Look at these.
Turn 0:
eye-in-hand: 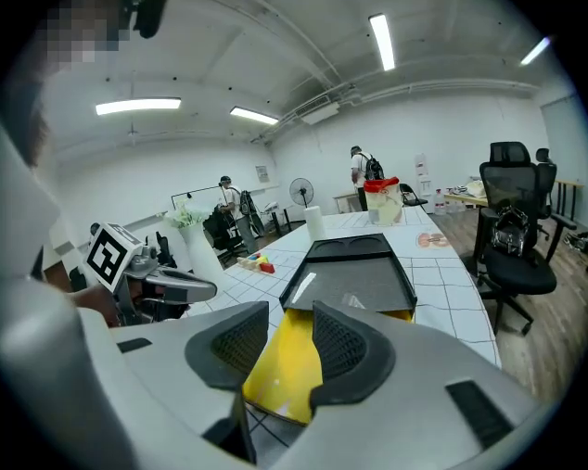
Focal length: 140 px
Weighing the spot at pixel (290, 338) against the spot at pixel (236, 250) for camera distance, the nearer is the spot at pixel (290, 338).
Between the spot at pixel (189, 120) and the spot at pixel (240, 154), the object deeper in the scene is the spot at pixel (240, 154).
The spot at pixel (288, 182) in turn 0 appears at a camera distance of four hundred forty-three centimetres.
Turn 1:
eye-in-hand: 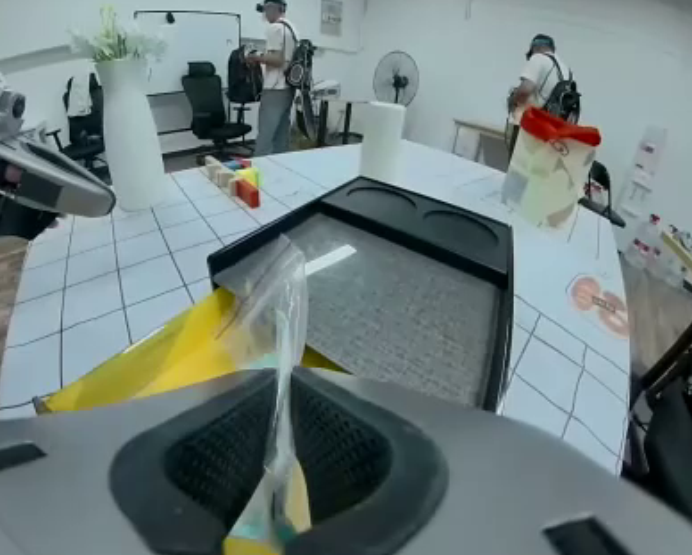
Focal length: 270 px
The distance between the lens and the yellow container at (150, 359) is sixteen centimetres.
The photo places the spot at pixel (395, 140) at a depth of forty-one centimetres.
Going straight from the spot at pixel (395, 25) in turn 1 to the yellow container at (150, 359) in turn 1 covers four hundred sixty-seven centimetres.
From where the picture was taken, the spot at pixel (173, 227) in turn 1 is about thirty-three centimetres away.
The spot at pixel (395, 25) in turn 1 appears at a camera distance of two hundred ninety-four centimetres.
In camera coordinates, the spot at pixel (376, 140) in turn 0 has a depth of two hundred sixty-five centimetres.
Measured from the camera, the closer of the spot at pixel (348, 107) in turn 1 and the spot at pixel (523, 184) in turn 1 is the spot at pixel (523, 184) in turn 1.
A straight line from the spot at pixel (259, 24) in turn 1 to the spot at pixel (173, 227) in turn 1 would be three hundred sixty-one centimetres long.
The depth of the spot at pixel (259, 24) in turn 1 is two hundred twenty-seven centimetres.
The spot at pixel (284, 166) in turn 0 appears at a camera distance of four hundred thirty-five centimetres.
